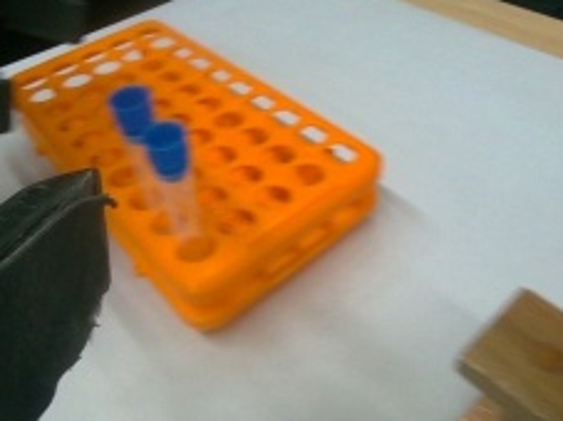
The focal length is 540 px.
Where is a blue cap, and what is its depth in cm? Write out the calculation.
Location: (164, 134)
Edges: (166, 122), (166, 179)
Size in pixels = 179 - 122 = 57 px
True size ~ 2.1 cm
Depth = focal length * true size / size in pixels = 540 * 2.1 / 57 = 19.9 cm
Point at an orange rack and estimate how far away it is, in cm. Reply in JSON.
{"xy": [286, 172], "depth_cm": 27.3}
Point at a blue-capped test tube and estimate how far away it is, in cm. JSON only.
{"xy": [130, 100], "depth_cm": 20.5}
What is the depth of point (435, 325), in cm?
25.6
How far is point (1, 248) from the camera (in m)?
0.064
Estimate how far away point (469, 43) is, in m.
0.450
